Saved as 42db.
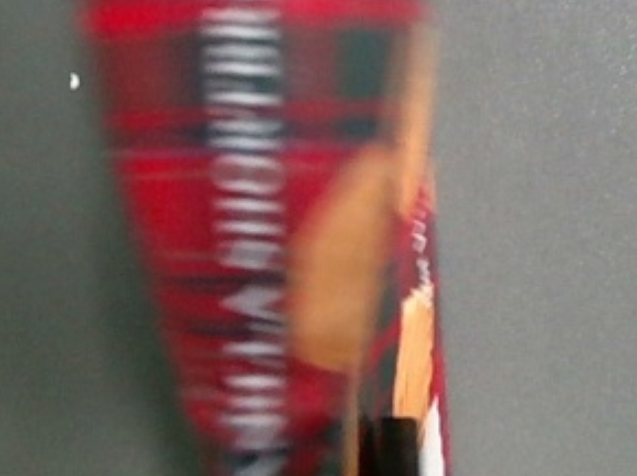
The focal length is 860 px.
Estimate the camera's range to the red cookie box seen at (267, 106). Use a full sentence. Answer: The red cookie box seen at (267, 106) is at a depth of 0.101 metres.
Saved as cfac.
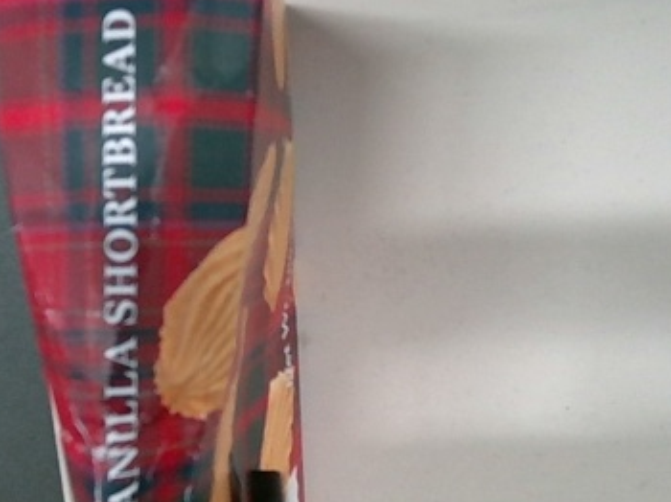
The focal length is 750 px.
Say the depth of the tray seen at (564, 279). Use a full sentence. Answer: The z-distance from the camera to the tray seen at (564, 279) is 0.208 metres.
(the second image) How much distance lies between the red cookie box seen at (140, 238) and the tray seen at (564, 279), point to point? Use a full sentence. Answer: As the crow flies, the red cookie box seen at (140, 238) to the tray seen at (564, 279) is 0.143 metres.
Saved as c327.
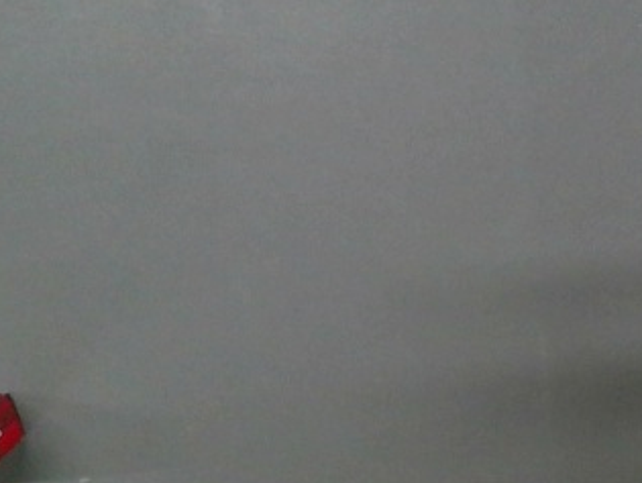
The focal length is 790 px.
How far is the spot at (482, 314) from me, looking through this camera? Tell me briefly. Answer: The camera depth at the spot at (482, 314) is 0.597 metres.
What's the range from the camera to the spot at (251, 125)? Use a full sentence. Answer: Along the camera's viewing axis, the spot at (251, 125) is 0.593 metres out.
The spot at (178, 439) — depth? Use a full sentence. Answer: In this image, the depth of the spot at (178, 439) is roughly 0.655 metres.
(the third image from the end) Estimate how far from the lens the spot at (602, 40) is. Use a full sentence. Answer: The range from the camera to the spot at (602, 40) is 0.192 metres.
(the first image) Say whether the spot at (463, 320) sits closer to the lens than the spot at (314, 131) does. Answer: nope
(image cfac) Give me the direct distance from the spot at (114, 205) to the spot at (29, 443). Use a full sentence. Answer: Measured in 3D, the distance from the spot at (114, 205) to the spot at (29, 443) is 0.141 metres.
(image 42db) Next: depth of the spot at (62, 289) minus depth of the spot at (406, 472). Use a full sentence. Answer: Seen from the camera, the spot at (62, 289) lies further off than the spot at (406, 472) by about 0.078 metres.
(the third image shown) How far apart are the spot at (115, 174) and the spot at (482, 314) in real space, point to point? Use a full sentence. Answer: The distance from the spot at (115, 174) to the spot at (482, 314) is 0.293 metres.
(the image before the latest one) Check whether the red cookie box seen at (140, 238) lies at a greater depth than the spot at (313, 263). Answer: nope
